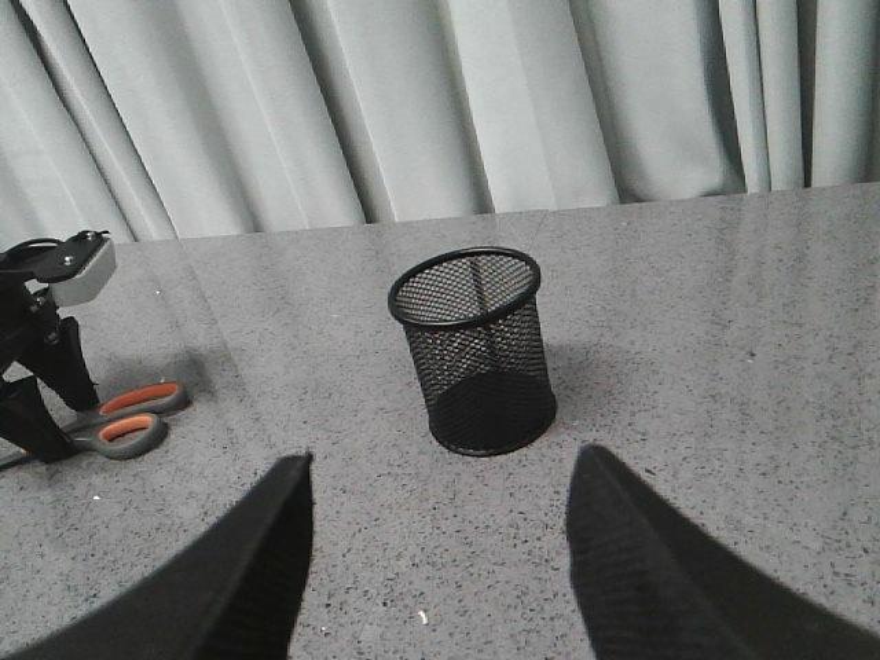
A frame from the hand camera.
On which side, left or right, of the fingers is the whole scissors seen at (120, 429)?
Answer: left
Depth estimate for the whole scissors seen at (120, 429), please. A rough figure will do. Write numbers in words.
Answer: forty-nine centimetres
